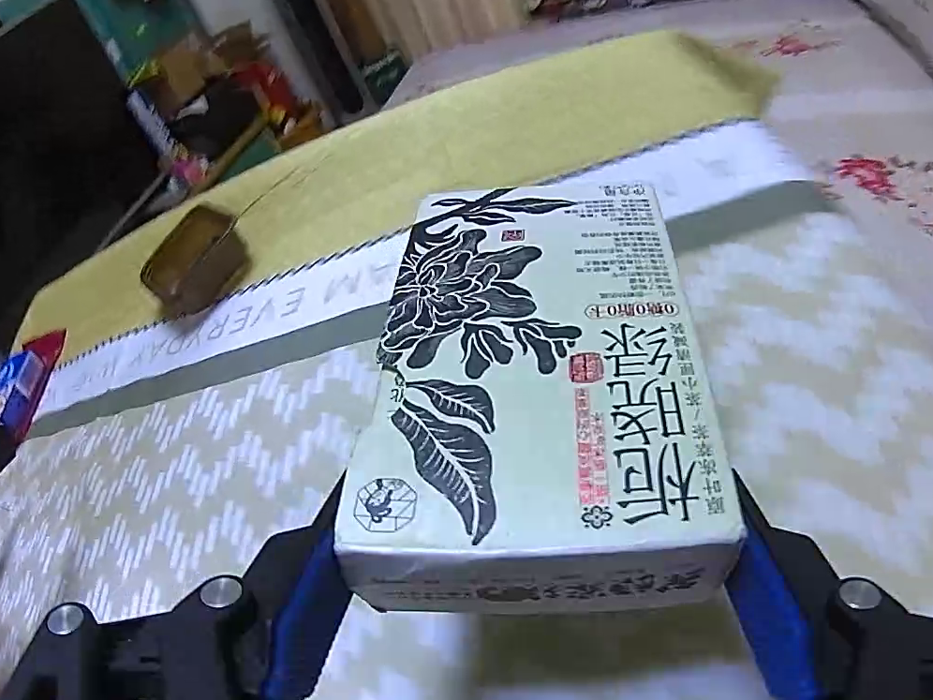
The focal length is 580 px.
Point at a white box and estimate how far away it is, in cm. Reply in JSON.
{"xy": [541, 454], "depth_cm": 10.4}
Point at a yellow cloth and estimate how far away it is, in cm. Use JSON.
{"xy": [541, 120], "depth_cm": 31.3}
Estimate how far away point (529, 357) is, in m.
0.120
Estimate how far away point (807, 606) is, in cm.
7.2
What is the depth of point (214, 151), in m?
1.741
